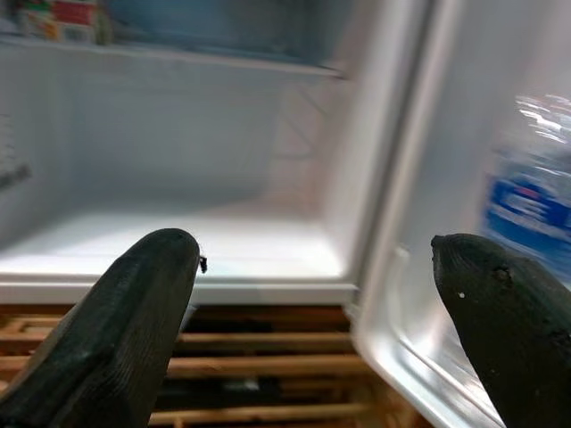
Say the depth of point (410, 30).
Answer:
About 276 millimeters from the camera.
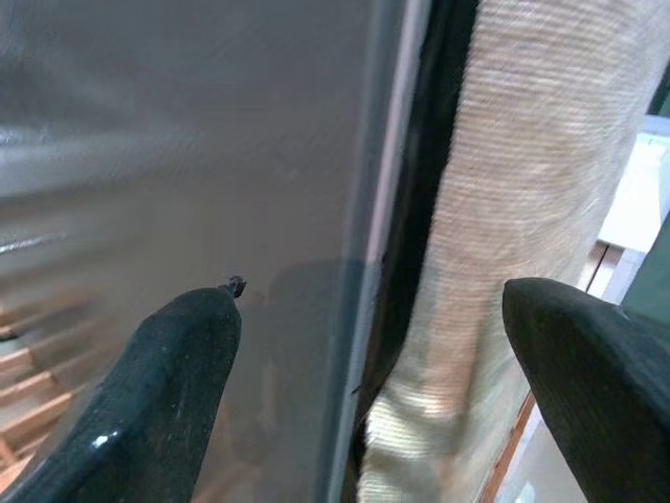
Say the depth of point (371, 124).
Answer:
About 97 millimeters from the camera.
